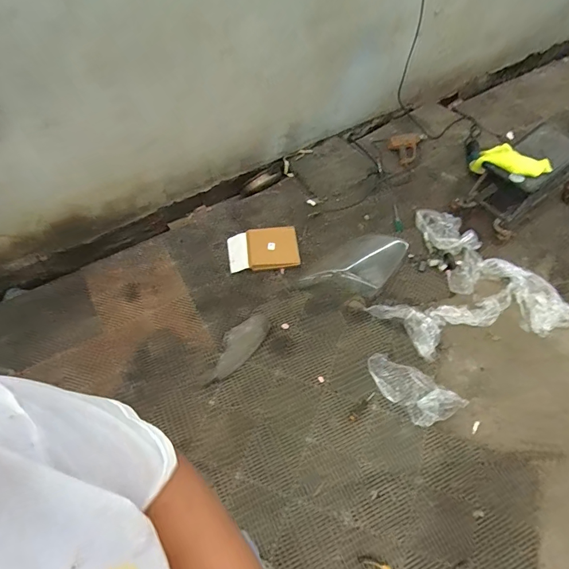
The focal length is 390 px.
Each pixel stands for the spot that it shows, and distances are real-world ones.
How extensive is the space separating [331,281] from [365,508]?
915 millimetres

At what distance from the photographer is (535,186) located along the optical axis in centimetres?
170.6

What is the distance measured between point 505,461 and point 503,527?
21.3 cm

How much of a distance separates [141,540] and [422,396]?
1.395 meters

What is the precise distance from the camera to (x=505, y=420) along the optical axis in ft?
4.837

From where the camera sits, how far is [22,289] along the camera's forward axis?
6.144 feet

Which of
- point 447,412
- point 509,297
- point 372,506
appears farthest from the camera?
point 509,297

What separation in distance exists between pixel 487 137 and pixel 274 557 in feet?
7.656

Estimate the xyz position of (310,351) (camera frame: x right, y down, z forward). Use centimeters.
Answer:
(10.6, 28.1, 160.6)

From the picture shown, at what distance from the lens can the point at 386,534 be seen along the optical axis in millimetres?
1277

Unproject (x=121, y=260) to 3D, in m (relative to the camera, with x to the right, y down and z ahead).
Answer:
(-0.783, -0.117, 1.855)

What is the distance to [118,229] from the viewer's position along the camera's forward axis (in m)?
1.995

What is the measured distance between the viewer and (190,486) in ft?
1.194

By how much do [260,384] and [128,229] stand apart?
44.14 inches

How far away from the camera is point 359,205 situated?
2051 mm

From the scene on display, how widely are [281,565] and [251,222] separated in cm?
143.2

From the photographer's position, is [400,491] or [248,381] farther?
[248,381]

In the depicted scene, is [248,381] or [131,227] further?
[131,227]

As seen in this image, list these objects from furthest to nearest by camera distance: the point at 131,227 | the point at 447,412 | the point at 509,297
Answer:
the point at 131,227 → the point at 509,297 → the point at 447,412

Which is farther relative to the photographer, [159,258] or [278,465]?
[159,258]

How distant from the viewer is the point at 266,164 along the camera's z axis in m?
2.216

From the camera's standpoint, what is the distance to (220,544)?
342 mm

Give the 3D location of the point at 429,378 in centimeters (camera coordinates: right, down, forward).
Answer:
(58.6, 37.8, 155.3)
